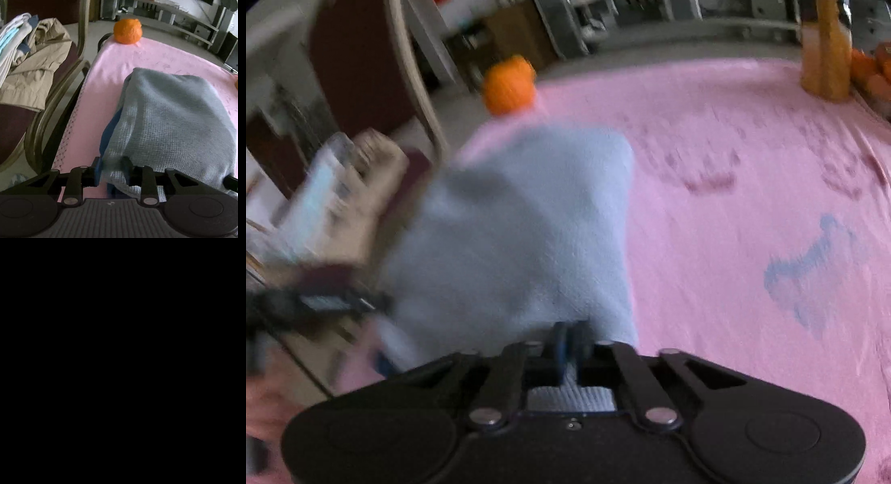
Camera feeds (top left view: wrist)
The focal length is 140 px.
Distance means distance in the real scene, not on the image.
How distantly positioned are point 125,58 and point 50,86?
0.758ft

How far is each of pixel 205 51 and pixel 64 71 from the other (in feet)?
7.675

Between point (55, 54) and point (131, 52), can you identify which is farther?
point (131, 52)

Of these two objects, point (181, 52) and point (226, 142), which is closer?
point (226, 142)

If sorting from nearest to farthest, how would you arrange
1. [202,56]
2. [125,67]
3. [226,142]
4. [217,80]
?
[226,142] < [125,67] < [217,80] < [202,56]

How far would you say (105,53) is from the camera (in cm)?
36.2

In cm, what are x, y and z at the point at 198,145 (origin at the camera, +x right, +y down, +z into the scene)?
(10.3, 3.2, 15.3)

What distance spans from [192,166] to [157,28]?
2385 mm

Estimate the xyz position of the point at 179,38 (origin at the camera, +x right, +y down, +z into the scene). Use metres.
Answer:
(0.979, -1.289, 1.749)

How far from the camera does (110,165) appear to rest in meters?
0.127

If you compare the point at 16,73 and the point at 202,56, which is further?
the point at 202,56

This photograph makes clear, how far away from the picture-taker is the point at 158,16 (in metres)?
1.565

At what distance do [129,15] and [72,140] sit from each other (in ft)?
7.271

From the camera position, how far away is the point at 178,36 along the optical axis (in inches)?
72.71

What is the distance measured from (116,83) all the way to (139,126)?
157 millimetres

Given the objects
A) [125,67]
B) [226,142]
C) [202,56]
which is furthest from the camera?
[202,56]

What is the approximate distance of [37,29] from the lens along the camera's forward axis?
20.0 cm

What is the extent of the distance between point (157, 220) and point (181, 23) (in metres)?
2.526

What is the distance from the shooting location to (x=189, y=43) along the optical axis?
1.715 meters

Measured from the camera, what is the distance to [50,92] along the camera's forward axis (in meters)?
0.215

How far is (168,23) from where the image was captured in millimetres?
1598

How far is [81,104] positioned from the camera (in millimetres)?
239

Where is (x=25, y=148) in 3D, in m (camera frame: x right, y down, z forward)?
(-0.149, 0.045, 0.178)
